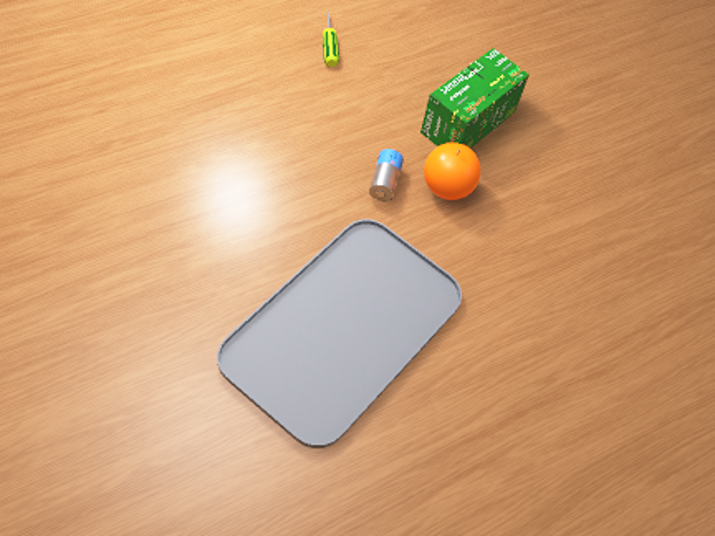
1. 1.3 m: is the point at (249,335) farther than that from the camera?
a. No
b. Yes
a.
2. Identify whichever of the point at (674,42) and the box seen at (474,101) lies farther from the camera.
a. the box seen at (474,101)
b. the point at (674,42)
b.
3. How far away does the tray seen at (338,333) sit from the point where this was shot?
a. 0.883 m
b. 0.611 m
a.
4. I need the depth offset of the battery seen at (386,176) relative to the point at (2,376), please.
a. 0.147 m
b. 0.086 m
a.
5. How much farther from the viewer is the point at (537,35) than the point at (500,75)?
a. 0.159 m
b. 0.079 m
a.
6. From the camera, how far is the point at (497,124)?
a. 1.069 m
b. 1.497 m
a.
7. How far is the point at (232,138) from me, looking through this camera?
a. 1.020 m
b. 0.307 m
c. 0.559 m
d. 0.168 m
a.
